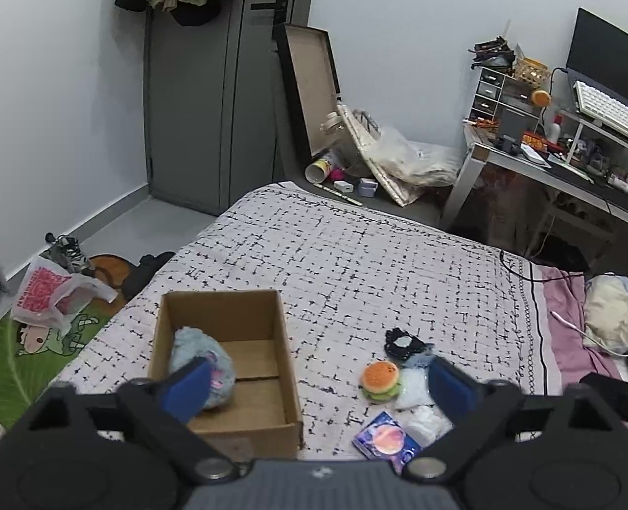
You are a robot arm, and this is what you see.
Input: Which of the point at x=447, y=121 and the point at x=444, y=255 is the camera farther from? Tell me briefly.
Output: Looks like the point at x=447, y=121.
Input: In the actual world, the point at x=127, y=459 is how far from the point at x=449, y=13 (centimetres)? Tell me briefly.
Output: 132.0 centimeters or so.
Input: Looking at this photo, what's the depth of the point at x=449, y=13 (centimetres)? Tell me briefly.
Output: It's roughly 95.2 centimeters from the lens.
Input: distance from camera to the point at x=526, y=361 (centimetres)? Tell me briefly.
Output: I'd estimate 52.3 centimeters.
